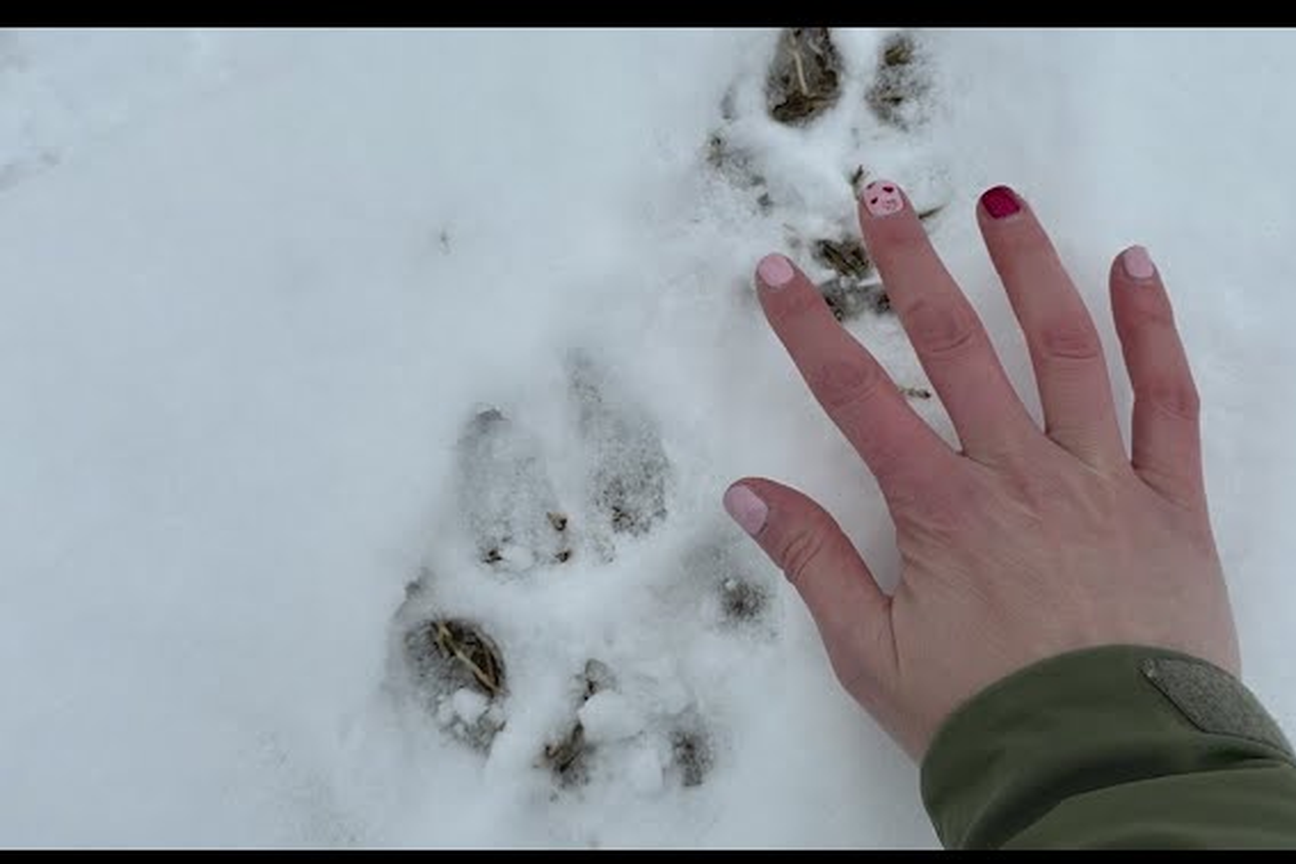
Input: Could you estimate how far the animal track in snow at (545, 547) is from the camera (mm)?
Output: 472 millimetres.
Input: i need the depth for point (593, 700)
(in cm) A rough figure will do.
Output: 46 centimetres.
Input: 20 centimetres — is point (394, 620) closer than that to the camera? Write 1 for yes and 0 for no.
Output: 0
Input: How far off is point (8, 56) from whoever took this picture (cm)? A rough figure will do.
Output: 48 centimetres.
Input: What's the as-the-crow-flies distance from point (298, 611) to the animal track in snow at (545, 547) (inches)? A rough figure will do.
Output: 3 inches.
